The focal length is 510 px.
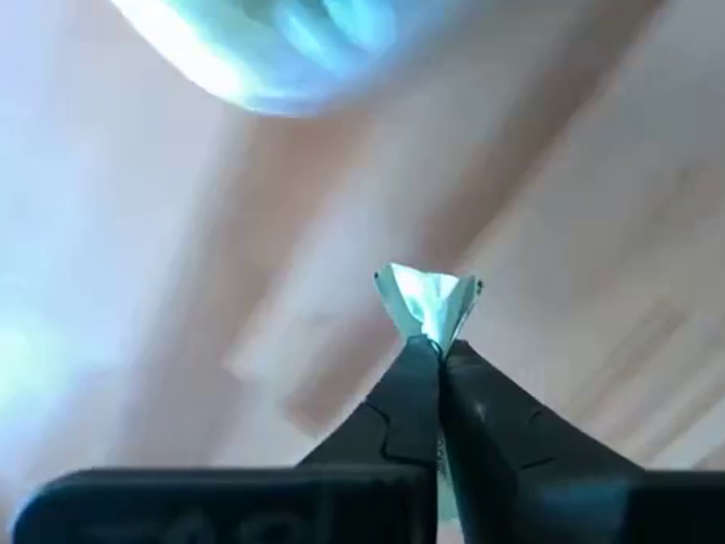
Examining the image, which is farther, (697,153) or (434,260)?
(434,260)

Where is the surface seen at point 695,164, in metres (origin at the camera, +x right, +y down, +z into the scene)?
(0.080, -0.026, 0.117)

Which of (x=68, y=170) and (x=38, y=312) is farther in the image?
(x=38, y=312)

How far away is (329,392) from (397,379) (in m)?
0.093

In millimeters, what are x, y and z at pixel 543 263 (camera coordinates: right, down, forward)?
(50, -2, 136)

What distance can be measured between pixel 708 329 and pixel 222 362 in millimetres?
155

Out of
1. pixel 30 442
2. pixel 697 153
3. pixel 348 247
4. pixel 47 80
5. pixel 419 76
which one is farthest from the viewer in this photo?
pixel 30 442

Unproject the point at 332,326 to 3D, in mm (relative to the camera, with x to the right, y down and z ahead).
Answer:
(-9, 18, 167)

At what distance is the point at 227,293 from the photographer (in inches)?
7.12

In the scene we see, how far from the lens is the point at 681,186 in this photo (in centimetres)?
11.9

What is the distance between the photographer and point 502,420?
70 millimetres

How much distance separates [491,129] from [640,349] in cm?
7.1

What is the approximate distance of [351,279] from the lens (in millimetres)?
160

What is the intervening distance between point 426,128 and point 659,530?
0.121 m

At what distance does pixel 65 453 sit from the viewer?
23.9cm

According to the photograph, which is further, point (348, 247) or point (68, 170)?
point (68, 170)

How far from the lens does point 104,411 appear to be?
0.222 metres

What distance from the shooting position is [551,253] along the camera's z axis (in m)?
0.135

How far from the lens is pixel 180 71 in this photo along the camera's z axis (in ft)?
0.549

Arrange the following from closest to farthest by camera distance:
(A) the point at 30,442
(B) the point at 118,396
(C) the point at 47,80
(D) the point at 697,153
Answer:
(D) the point at 697,153, (C) the point at 47,80, (B) the point at 118,396, (A) the point at 30,442

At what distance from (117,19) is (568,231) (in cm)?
15.8

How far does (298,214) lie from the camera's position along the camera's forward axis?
16.3 cm
